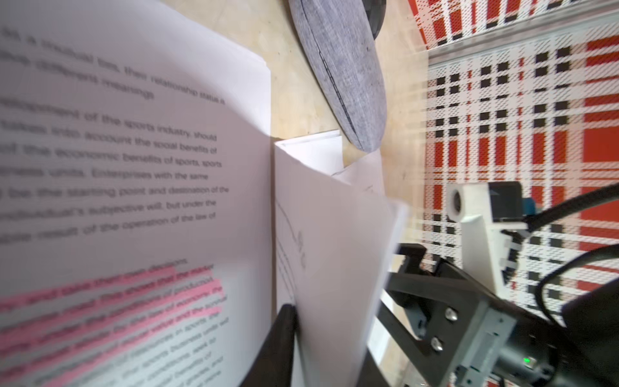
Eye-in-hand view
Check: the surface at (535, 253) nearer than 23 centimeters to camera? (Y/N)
N

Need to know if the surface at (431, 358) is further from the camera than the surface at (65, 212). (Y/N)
Y

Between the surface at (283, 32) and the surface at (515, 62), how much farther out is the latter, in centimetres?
38

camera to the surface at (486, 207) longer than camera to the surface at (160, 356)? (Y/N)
Y

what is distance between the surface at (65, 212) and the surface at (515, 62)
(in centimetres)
80

